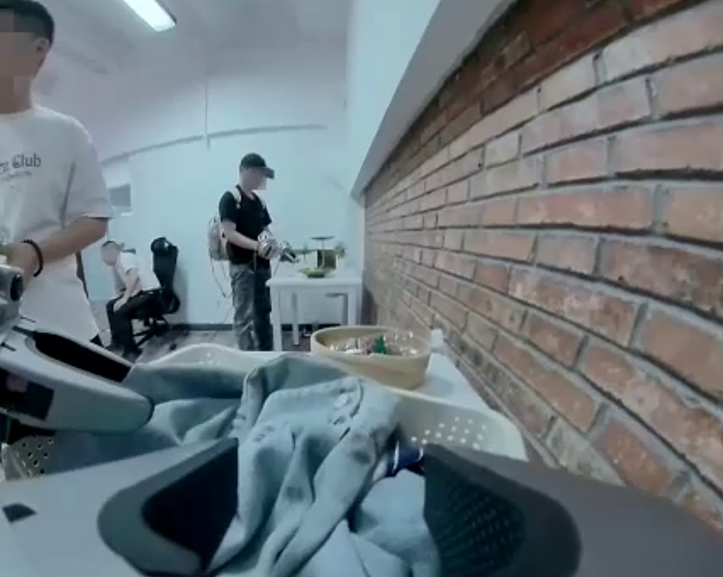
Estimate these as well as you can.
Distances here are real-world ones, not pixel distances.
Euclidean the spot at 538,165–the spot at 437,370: 0.43 meters
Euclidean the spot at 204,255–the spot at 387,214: 2.05 meters
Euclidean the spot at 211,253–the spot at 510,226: 1.91 meters
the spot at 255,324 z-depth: 1.91 meters
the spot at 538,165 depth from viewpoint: 0.35 meters
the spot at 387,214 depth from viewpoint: 1.45 meters
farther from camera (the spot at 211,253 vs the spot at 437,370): the spot at 211,253
